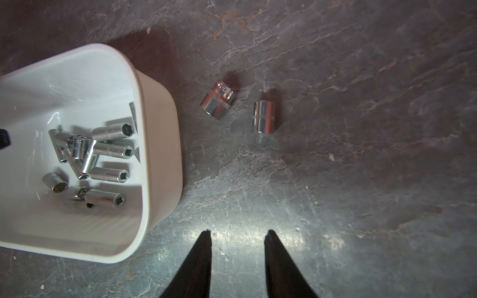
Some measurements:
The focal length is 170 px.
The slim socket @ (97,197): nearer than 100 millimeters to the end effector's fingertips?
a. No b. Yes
a. No
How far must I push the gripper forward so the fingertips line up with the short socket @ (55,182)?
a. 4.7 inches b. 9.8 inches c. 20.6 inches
a. 4.7 inches
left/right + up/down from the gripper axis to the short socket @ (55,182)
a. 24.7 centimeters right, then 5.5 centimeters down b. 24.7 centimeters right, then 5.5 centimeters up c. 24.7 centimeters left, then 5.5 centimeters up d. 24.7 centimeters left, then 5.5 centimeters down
d. 24.7 centimeters left, then 5.5 centimeters down
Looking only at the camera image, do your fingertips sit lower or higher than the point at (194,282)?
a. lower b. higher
b. higher
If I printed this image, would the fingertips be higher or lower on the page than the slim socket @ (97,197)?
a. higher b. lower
b. lower
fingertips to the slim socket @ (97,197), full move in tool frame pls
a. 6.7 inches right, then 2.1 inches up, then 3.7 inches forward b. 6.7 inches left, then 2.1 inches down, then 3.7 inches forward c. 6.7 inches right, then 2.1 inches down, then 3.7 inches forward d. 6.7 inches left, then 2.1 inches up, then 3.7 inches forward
b. 6.7 inches left, then 2.1 inches down, then 3.7 inches forward
